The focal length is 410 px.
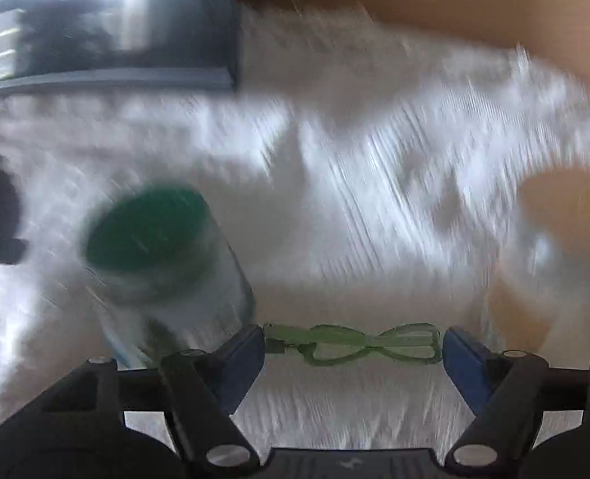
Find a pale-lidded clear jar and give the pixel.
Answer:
(577,265)

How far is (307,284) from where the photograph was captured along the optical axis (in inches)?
9.92

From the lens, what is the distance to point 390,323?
0.732 ft

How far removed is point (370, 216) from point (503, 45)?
0.200 metres

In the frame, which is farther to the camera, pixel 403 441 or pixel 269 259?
pixel 269 259

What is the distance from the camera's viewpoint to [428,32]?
0.331 metres

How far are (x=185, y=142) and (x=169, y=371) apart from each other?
0.286m

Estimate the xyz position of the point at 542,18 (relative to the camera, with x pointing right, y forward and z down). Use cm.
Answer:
(20.4, 27.3, -19.0)

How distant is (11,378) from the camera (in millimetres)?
201

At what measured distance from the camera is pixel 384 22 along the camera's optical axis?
13.49 inches

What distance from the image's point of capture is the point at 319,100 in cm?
33.0

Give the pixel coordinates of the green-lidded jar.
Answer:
(162, 271)

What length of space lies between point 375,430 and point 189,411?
132 millimetres

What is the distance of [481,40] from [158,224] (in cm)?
30.9

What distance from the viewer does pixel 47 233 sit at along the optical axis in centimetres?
25.9

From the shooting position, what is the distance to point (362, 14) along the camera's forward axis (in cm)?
33.2

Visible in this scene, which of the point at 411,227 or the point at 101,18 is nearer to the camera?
the point at 411,227

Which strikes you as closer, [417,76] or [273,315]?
[273,315]

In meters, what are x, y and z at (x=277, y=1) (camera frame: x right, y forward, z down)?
(-0.024, 0.375, -0.239)
